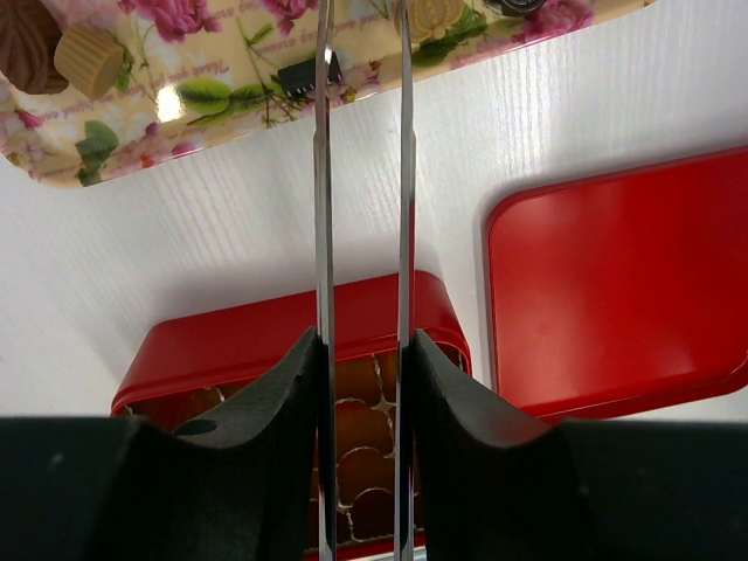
How far is the chocolate @ (29, 29) beyond where the jaws currently end, along the gripper axis? No need to be exact. -> around 10 cm
Is the gap between the fingertips and the flowered tray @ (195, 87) smaller than 6.8 cm? Yes or no? -> no
How far does the chocolate @ (29, 29) sit to either side of the jaws? No need to be exact. -> 13 cm to the left
